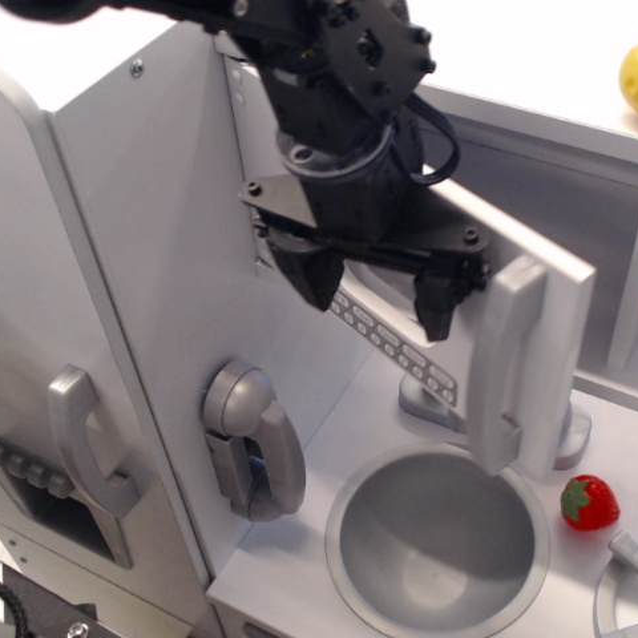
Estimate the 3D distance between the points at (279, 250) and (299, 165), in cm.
7.0
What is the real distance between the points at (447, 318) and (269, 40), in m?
0.129
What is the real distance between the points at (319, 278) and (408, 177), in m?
0.069
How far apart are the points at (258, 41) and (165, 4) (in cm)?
7.1
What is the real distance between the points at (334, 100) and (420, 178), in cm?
7.8
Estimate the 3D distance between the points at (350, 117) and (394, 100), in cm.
1.5
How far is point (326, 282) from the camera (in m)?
0.363
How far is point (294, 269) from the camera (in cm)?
34.0
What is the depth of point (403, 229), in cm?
30.3
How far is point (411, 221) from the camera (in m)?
0.304
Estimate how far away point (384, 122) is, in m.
0.257
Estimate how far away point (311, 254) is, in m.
0.342
